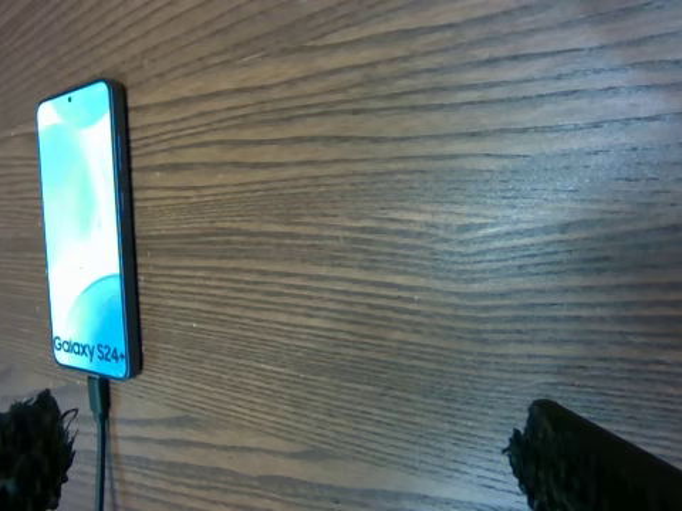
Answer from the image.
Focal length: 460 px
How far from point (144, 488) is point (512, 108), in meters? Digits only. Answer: 0.261
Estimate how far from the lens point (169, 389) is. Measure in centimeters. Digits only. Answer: 23.1
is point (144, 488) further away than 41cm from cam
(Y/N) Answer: N
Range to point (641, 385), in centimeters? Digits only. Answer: 13.6
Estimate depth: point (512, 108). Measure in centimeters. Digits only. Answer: 14.5
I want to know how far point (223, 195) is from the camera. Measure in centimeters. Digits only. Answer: 20.3
